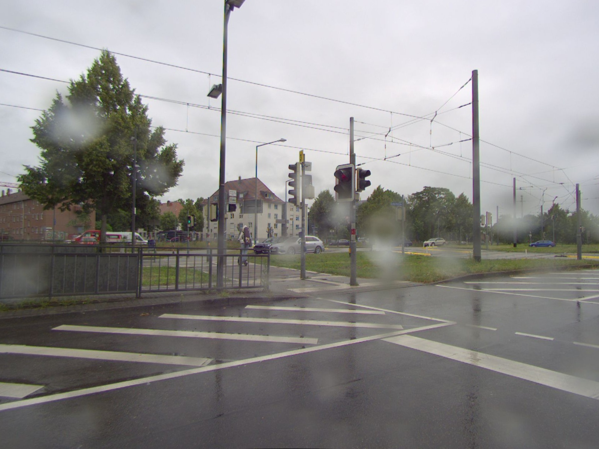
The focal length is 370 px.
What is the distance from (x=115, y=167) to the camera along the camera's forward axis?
2713 centimetres

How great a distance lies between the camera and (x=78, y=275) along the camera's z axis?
21.3ft

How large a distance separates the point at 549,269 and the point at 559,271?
536 mm

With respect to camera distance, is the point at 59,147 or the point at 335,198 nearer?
the point at 335,198

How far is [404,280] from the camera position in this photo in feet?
34.6

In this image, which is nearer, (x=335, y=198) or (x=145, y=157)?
(x=335, y=198)

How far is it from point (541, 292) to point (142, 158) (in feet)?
88.5

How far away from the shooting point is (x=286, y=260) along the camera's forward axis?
18.7 meters

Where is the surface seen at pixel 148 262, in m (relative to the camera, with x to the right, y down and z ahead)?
(-7.03, 1.69, 16.99)

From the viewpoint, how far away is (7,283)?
5.96 metres

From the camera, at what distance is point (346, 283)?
1003 cm

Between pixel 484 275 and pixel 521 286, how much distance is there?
205cm

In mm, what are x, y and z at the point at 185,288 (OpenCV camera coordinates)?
(-2463, 1338, 7917)

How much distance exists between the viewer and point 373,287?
9269 millimetres

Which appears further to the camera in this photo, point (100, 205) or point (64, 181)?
point (100, 205)

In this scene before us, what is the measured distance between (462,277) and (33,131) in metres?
29.8

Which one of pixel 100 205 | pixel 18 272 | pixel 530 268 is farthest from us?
pixel 100 205

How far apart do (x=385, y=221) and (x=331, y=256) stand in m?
57.3

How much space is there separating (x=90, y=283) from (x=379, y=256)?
57.3ft

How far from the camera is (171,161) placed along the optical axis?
2872 centimetres

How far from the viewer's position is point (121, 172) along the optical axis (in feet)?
87.4

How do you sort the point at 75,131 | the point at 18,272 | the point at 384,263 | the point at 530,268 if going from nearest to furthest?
1. the point at 18,272
2. the point at 530,268
3. the point at 384,263
4. the point at 75,131

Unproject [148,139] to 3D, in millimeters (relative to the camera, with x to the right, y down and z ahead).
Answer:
(-12042, -6484, 29192)
